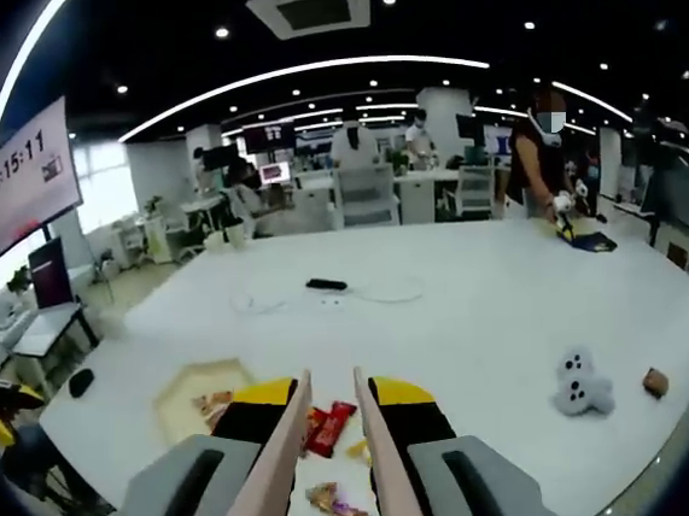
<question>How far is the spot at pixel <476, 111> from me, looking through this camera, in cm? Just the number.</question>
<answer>437.1</answer>
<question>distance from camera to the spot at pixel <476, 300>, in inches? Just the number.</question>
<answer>21.7</answer>
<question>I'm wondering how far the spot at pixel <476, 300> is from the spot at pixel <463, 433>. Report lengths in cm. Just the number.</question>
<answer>35.0</answer>
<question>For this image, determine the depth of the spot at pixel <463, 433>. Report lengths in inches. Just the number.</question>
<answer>10.5</answer>
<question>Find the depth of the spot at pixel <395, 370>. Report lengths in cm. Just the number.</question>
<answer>40.4</answer>
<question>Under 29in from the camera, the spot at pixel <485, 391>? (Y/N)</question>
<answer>Y.</answer>
